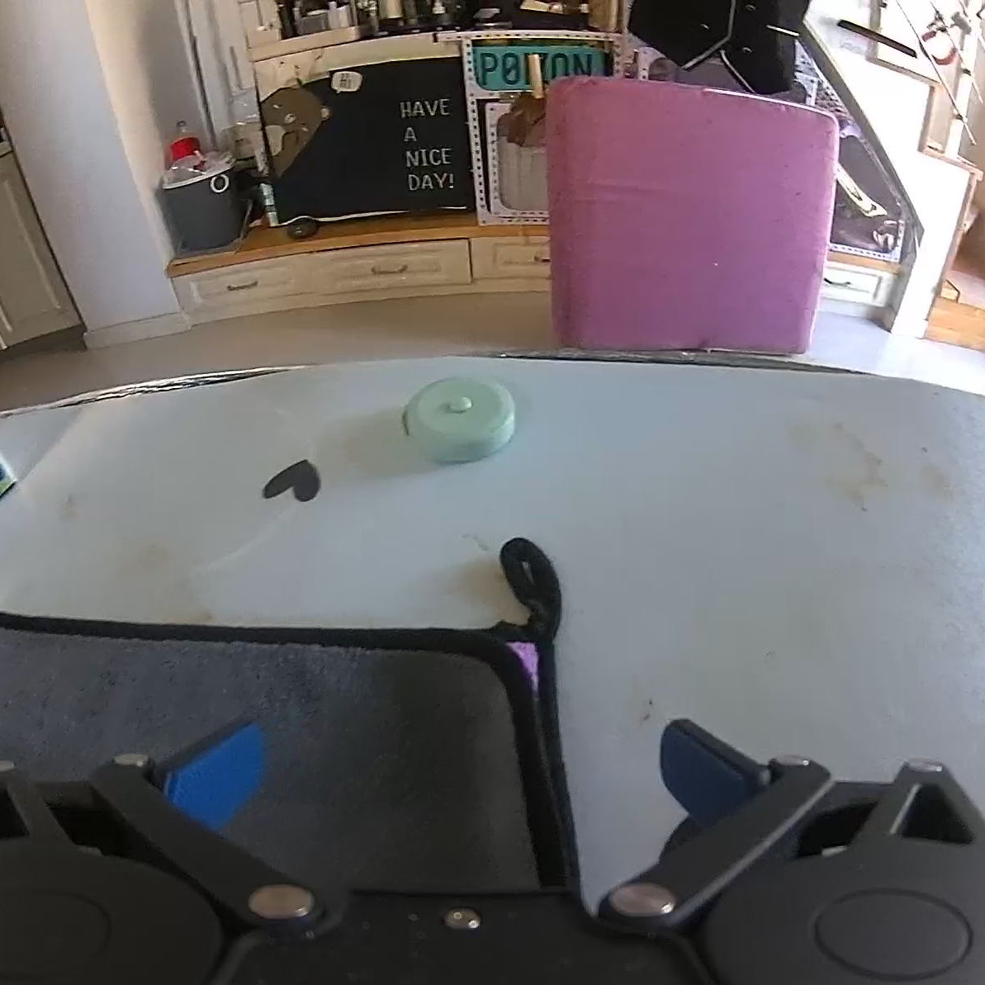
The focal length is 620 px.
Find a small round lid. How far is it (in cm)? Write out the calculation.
Pixel: (460, 419)
Endpoints: (404, 419), (514, 419)
Apparent size = 514 - 404 = 110 px
Actual size ≈ 5.0 cm
Distance from the camera = focal length × actual size / apparent size = 620 × 5.0 / 110 = 28.2 cm
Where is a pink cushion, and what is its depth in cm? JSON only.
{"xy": [689, 199], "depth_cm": 119.4}
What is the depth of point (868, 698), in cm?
18.5
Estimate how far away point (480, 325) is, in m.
1.60
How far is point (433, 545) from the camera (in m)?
0.24
